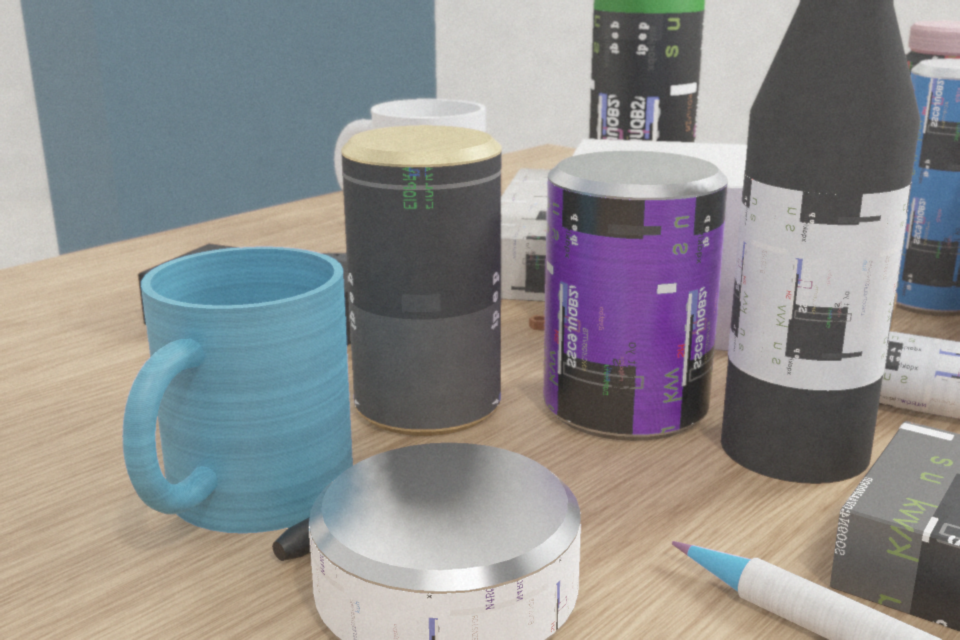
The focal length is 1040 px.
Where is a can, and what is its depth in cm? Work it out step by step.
Pixel: (445, 546)
Opposite edges: (310, 541), (579, 541)
Apparent size = 579 - 310 = 269 px
Actual size: about 8.1 cm
Depth = focal length * actual size / apparent size = 1040 * 8.1 / 269 = 31.3 cm
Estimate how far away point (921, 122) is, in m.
0.549
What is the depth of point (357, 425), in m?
0.453
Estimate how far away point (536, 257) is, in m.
0.592
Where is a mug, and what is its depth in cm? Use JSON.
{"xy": [241, 388], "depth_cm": 35.3}
